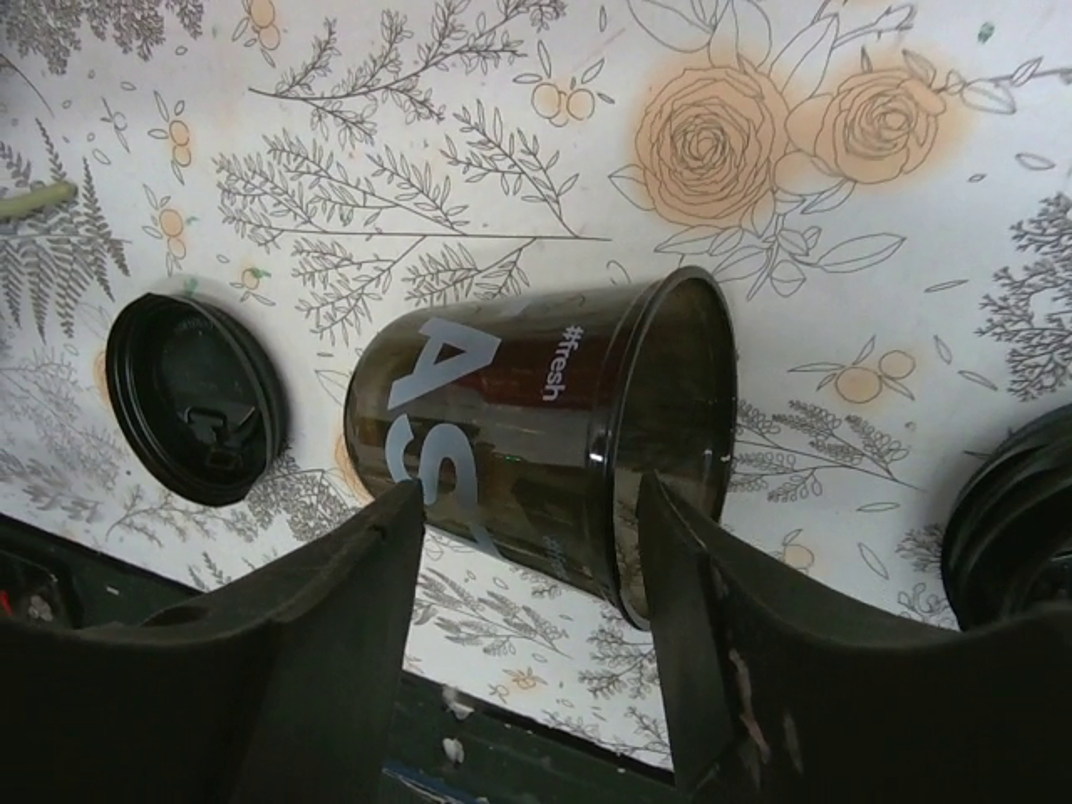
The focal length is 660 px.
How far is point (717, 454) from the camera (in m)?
0.197
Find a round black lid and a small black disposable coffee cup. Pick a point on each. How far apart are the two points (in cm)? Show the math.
Round black lid: pixel (195, 392), depth ~ 28.8 cm
Small black disposable coffee cup: pixel (530, 409), depth ~ 13.6 cm
Gap across the image ~ 14.9 cm
Depth gap = 28.8 - 13.6 = 15.2 cm
Total distance = sqrt(gap across the image**2 + depth gap**2) = sqrt(14.9**2 + 15.2**2) = 21.3 cm
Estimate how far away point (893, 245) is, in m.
0.167
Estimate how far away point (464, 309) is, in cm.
17.6
